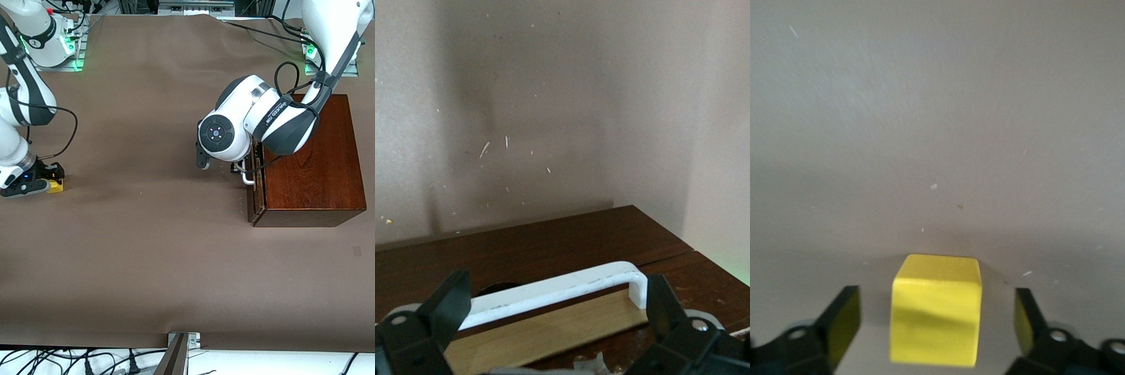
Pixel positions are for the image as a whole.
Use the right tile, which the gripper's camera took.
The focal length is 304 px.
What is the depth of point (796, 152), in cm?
20.4
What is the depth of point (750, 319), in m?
0.213
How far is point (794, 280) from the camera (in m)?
0.211
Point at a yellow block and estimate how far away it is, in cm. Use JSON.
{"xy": [936, 319], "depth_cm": 16.0}
